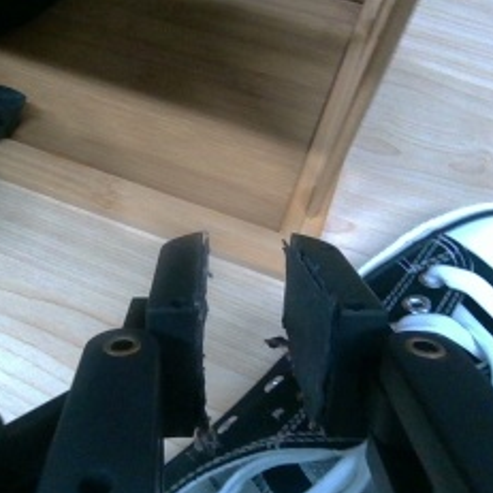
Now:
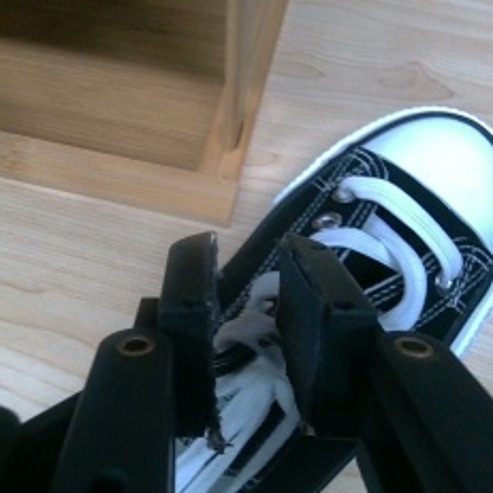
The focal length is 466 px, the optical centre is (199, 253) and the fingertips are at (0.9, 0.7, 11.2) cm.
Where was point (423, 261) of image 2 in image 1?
out of view
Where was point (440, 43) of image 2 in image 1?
out of view
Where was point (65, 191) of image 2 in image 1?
[153, 234]
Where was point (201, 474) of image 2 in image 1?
out of view
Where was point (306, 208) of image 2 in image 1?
[393, 286]
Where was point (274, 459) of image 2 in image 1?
out of view
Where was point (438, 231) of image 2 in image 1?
out of view
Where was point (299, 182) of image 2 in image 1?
[383, 258]
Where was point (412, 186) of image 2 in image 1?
out of view
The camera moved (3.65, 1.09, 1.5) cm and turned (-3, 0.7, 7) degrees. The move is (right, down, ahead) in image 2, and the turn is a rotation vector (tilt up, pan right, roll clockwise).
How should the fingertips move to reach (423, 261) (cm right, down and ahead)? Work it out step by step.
Same point in image 1: out of view, so can't triangulate
Depth ≈ 15.1 cm
Right of the camera = (x - centre x) * depth / focal length = (423 - 199) * 15.1 / 466 = 7.3 cm
Down from the camera = (y - centre y) * depth / focal length = (261 - 253) * 15.1 / 466 = 0.3 cm
From the fingertips = (right, down, depth) - fingertips = (7.3, 0.3, 15.1) - (0.9, 0.7, 11.2) = (6.4, -0.4, 3.9) cm
Is that point where the fingertips would close? no
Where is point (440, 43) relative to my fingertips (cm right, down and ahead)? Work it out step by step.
Same point in image 1: out of view, so can't triangulate
Depth ≈ 25.5 cm
Right of the camera ≈ 13.3 cm
Down from the camera ≈ -11.6 cm
From the fingertips = (right, down, depth) - fingertips = (13.3, -11.6, 25.5) - (0.9, 0.7, 11.2) = (12.4, -12.3, 14.3) cm
Is that point where the fingertips would close? no
